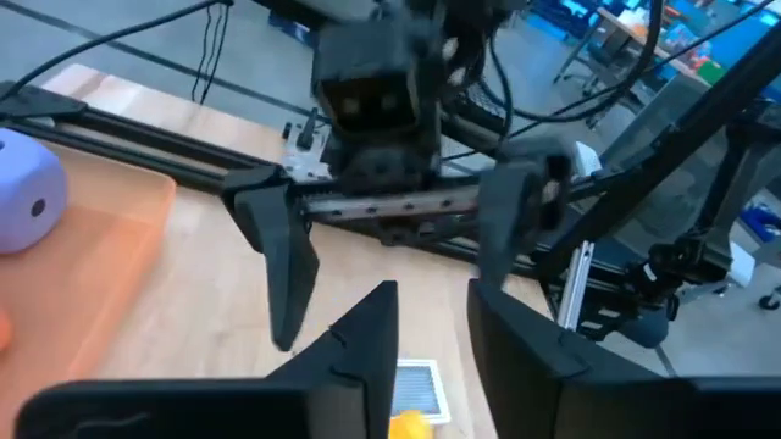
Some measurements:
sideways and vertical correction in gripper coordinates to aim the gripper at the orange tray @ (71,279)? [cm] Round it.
30 left, then 11 down
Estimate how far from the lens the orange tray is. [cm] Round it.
35
